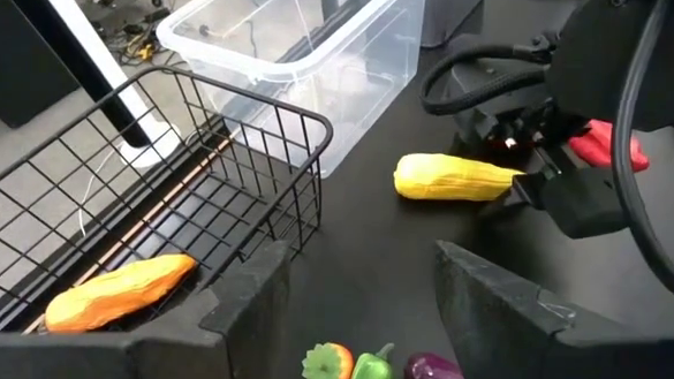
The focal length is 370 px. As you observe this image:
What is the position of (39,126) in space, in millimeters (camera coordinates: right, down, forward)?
(-1695, -361, 2067)

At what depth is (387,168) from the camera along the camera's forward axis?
39.2 centimetres

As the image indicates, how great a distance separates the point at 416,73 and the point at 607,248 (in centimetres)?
29.4

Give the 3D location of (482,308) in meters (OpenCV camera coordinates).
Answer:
(0.031, 0.025, 0.080)

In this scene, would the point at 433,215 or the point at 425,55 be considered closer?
the point at 433,215

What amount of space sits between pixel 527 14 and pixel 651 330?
44.5 cm

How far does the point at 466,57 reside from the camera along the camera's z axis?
0.285 metres

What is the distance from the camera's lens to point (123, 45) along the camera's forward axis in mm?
2526

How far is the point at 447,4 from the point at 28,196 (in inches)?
79.34

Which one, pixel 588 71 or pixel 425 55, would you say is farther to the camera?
pixel 425 55

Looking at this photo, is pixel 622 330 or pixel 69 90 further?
pixel 69 90

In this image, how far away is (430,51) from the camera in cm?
51.4

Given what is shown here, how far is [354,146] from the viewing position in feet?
1.374

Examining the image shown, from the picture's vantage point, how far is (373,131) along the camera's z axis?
0.431m

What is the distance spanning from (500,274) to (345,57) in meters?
0.267

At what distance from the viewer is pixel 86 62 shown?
1.379 meters

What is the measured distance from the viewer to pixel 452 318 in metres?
0.096
